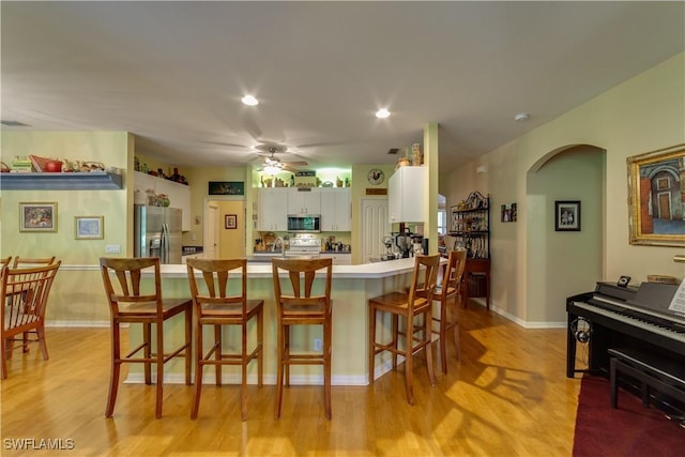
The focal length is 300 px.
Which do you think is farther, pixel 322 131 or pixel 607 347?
pixel 322 131

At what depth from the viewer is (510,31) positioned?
1950 millimetres

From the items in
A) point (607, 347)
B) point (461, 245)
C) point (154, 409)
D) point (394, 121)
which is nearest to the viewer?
point (154, 409)

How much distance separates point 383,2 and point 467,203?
4584 mm

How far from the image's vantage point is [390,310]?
8.07ft

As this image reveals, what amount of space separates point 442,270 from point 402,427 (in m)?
2.22

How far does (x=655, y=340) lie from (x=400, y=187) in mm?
2692

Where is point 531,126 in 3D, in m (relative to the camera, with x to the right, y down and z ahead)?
(2.37, -1.28, 3.74)

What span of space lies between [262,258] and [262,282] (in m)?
3.57

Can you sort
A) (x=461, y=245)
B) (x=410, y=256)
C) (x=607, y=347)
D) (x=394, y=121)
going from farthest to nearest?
(x=461, y=245), (x=410, y=256), (x=394, y=121), (x=607, y=347)

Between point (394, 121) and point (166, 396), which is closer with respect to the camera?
point (166, 396)

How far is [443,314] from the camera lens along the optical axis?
2852 mm

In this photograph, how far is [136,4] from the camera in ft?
5.66

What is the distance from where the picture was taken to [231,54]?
2.21 m

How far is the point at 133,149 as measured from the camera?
4.19 meters

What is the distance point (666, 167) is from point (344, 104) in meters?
2.74

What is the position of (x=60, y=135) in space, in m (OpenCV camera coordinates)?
(-3.85, -1.27, 4.07)

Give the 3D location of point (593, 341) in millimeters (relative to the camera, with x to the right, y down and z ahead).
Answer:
(2273, 1027, 2697)

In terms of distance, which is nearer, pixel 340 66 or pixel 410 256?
pixel 340 66

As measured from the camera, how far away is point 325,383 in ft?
6.98

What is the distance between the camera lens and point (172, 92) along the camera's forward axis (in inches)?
112

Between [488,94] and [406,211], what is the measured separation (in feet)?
5.18

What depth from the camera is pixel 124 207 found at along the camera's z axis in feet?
13.4
